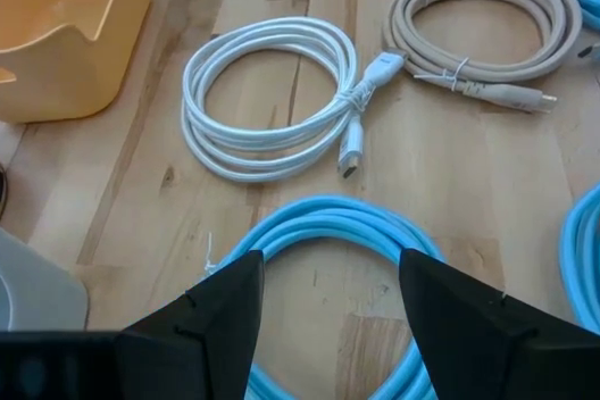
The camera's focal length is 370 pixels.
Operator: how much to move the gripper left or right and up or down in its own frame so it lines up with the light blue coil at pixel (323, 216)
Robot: right by 0.2 inches and down by 1.0 inches
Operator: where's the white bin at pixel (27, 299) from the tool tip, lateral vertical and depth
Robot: left by 5.5 inches, down by 1.9 inches and forward by 2.0 inches
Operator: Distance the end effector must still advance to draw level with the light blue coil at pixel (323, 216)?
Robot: 3.9 inches
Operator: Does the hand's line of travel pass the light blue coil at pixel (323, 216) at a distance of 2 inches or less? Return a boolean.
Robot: true
